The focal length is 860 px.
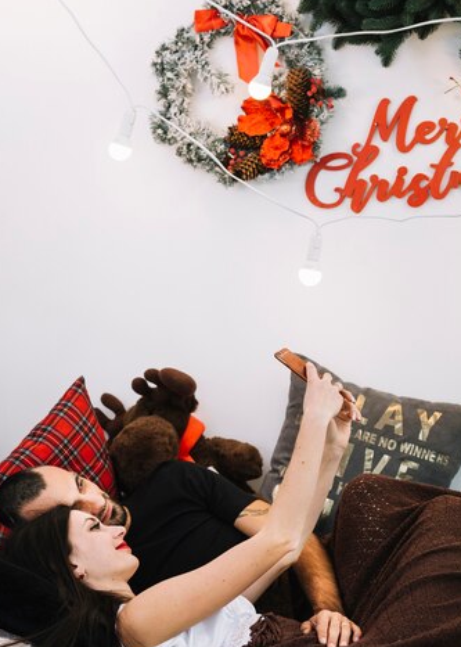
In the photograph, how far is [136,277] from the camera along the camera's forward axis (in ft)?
9.72

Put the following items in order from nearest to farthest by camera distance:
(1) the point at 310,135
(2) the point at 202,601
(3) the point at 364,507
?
(2) the point at 202,601 < (3) the point at 364,507 < (1) the point at 310,135

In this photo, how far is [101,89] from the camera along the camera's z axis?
2918 millimetres

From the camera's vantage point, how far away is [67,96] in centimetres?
295

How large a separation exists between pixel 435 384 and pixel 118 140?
1221mm

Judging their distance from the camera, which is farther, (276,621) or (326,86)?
(326,86)

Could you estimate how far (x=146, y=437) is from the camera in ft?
8.04

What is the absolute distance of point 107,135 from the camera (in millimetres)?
2928

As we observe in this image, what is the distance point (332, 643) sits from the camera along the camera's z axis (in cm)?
183

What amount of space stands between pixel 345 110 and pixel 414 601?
153 cm

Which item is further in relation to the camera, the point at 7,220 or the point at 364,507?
the point at 7,220

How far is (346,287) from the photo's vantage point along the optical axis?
278 centimetres

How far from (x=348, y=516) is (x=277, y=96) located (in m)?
1.30

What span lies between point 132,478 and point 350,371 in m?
0.80

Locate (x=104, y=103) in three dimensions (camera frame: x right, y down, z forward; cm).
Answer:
(-43, -75, 292)

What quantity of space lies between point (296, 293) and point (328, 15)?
2.86ft

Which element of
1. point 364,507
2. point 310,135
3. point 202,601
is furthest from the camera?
point 310,135

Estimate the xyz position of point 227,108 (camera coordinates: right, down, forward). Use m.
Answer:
(-0.01, -0.70, 2.80)

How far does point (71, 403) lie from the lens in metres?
2.40

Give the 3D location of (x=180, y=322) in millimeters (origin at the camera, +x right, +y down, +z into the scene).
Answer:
(-170, -5, 2945)

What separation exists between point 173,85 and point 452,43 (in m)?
0.88

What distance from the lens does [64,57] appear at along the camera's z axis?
294 cm
